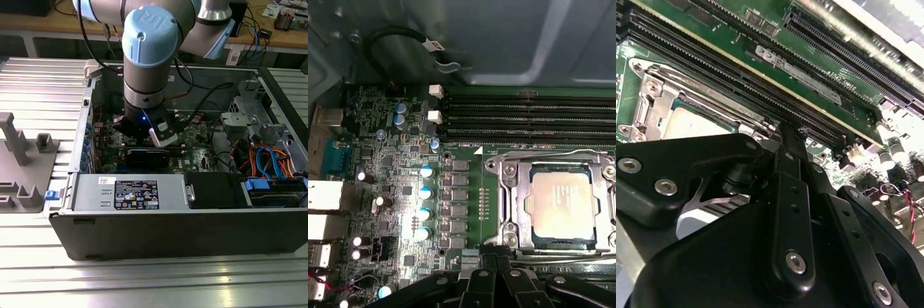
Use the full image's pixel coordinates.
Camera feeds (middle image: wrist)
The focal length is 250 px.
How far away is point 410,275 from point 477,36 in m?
0.16

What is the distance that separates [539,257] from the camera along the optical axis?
0.16 m

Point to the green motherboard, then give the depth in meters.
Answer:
[468,250], 0.167 meters

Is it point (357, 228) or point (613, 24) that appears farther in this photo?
point (357, 228)

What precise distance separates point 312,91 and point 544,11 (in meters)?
0.13

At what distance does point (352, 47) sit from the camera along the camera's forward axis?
0.516 feet

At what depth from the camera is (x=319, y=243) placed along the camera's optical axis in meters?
0.16

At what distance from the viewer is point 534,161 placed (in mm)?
177

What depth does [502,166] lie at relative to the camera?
0.17 m

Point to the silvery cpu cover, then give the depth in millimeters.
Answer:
(513, 199), 168 millimeters

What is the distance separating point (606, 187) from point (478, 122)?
99mm

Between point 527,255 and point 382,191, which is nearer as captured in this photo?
point 527,255

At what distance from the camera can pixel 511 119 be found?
0.19 meters

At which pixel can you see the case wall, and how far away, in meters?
(531, 38), 0.153 meters

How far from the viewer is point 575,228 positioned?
0.518 feet

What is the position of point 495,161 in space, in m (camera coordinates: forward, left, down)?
(0.181, -0.024, 0.005)

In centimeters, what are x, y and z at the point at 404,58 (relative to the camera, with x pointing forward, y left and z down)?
(17.4, 3.9, -6.4)

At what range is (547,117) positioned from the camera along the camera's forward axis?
0.18 m
